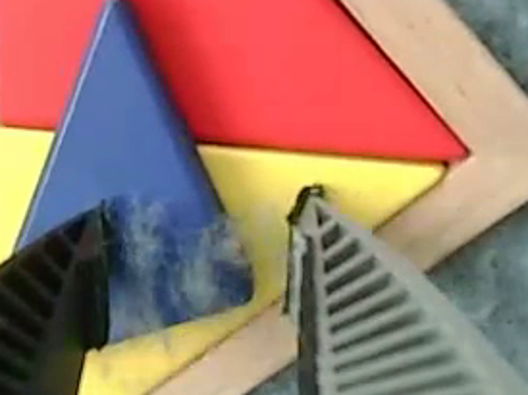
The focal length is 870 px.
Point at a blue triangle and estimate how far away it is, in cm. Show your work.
Location: (124, 153)
Opposite edges: (27, 213), (193, 140)
Apparent size = √((193 - 27)² + (213 - 140)²) = 181 px
True size ≈ 2.7 cm
Distance = focal length × true size / apparent size = 870 × 2.7 / 181 = 13.0 cm
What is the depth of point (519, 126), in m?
0.12
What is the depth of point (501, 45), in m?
0.12
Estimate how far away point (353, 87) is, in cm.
11.9
